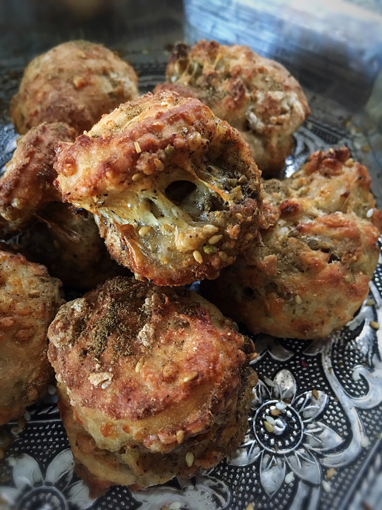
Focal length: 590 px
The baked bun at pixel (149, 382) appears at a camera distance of 126mm.
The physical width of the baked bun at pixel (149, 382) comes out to 48mm.
